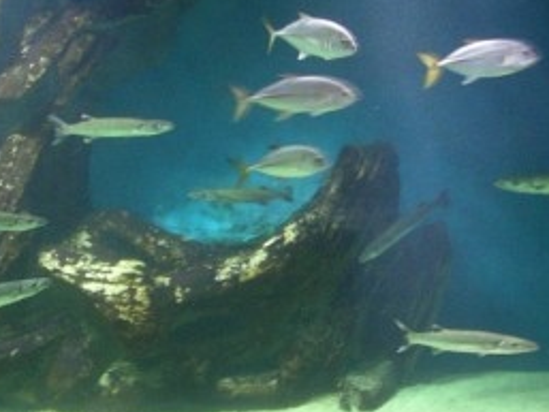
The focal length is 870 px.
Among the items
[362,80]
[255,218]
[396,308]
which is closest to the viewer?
[396,308]

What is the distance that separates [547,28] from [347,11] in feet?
17.5

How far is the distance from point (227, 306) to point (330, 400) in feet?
5.80

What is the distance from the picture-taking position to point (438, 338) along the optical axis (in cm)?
768

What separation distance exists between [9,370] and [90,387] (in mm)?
814

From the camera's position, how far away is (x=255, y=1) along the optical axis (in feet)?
66.6

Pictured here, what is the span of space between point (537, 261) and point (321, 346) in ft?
25.2

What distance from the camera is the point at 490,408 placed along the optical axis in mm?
9256

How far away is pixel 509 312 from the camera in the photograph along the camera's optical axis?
15.4m

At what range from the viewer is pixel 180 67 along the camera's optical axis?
21893 mm

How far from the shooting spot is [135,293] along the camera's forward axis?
8129 millimetres

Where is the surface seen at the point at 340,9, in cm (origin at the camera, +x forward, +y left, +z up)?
(1986, -143, 433)

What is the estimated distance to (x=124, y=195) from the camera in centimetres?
2330

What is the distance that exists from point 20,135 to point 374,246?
386 cm

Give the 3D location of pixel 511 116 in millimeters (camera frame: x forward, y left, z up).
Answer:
(16146, -4191, 1575)

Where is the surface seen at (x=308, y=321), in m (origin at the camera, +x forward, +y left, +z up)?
(9.28, -0.35, -1.23)

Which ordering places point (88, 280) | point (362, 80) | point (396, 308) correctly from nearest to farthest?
point (88, 280), point (396, 308), point (362, 80)

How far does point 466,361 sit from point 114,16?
282 inches

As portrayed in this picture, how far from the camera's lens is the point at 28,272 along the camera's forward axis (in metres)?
8.66

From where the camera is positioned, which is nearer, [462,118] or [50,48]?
[50,48]

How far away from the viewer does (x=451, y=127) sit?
740 inches

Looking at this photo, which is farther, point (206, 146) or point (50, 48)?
point (206, 146)

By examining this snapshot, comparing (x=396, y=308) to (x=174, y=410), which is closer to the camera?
(x=174, y=410)
